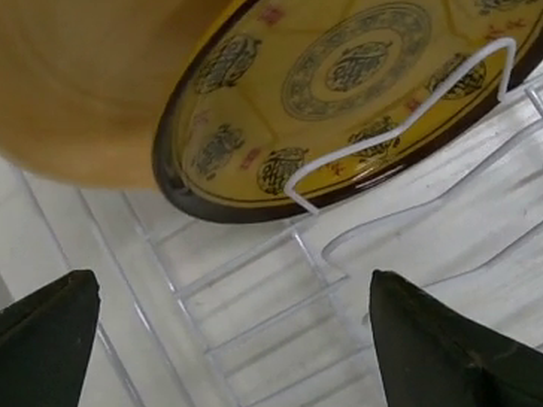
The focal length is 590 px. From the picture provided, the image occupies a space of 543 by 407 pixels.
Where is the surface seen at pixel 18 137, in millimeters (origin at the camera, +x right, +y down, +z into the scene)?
(-68, -18, 154)

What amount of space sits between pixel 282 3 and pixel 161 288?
0.602ft

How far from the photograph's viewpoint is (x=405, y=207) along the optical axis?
0.265 meters

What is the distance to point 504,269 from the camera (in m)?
0.257

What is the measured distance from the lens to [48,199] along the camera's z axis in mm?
303

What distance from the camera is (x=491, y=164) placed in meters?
0.257

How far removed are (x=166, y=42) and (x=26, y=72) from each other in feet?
0.133

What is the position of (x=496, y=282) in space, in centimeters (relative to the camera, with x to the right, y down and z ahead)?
(9.8, 3.5, 25.7)

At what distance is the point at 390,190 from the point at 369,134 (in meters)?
0.049

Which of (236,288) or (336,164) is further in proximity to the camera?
(236,288)

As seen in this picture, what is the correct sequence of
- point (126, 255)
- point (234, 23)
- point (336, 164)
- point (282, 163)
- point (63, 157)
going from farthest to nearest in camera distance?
1. point (126, 255)
2. point (336, 164)
3. point (282, 163)
4. point (63, 157)
5. point (234, 23)

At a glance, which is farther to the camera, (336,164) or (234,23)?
(336,164)

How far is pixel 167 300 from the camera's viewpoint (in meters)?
0.288

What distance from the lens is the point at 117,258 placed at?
0.963ft

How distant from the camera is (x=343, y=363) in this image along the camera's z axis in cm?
27.0

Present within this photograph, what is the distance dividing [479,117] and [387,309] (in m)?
0.137

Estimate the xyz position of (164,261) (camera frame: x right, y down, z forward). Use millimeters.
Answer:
(-53, 29, 288)

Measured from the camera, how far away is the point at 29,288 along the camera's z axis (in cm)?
30.3

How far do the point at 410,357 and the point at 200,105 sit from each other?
0.281 ft

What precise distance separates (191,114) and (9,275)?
199 millimetres

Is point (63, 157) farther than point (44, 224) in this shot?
No

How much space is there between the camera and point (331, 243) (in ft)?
0.888

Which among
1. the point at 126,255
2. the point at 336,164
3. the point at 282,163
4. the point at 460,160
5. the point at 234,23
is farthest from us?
the point at 126,255
